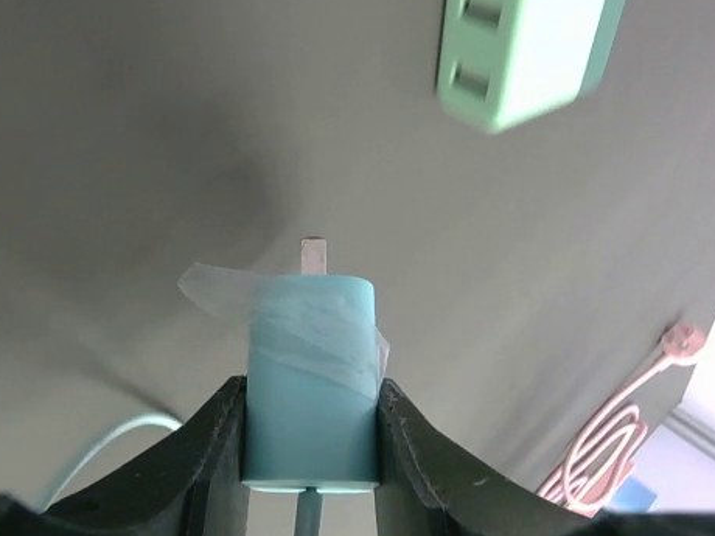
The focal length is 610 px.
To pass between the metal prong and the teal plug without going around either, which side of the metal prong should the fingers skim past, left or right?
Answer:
right
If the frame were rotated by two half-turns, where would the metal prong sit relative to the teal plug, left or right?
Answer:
left
